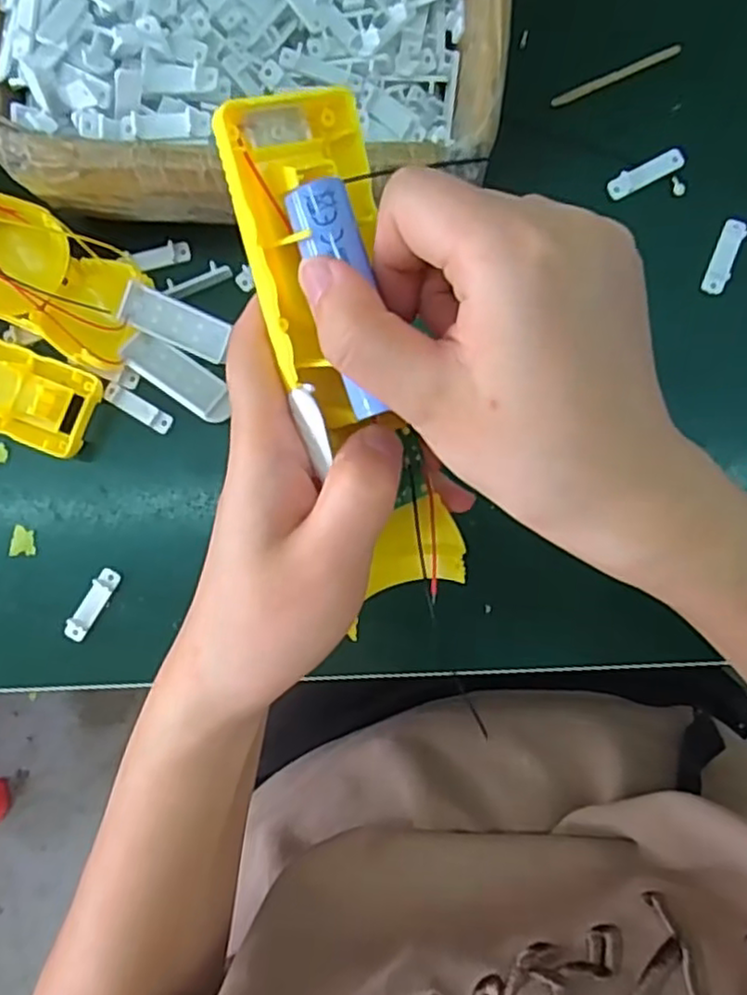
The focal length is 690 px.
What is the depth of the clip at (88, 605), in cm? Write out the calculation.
Endpoints: (114, 570), (69, 639)
Real span ≈ 4.0 cm
Span in the image = sqrt((114 - 69)^2 + (639 - 570)^2) = 82 px
Depth = focal length * real span / span in the image = 690 * 4.0 / 82 = 33.7 cm
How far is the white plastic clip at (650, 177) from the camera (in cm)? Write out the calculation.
Endpoints: (606, 191), (683, 184)
Real span ≈ 3.8 cm
Span in the image = sqrt((683 - 606)^2 + (191 - 184)^2) = 77 px
Depth = focal length * real span / span in the image = 690 * 3.8 / 77 = 34.1 cm
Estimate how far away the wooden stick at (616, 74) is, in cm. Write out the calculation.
Endpoints: (550, 105), (681, 47)
Real span ≈ 7.1 cm
Span in the image = sqrt((681 - 550)^2 + (105 - 47)^2) = 143 px
Depth = focal length * real span / span in the image = 690 * 7.1 / 143 = 34.3 cm
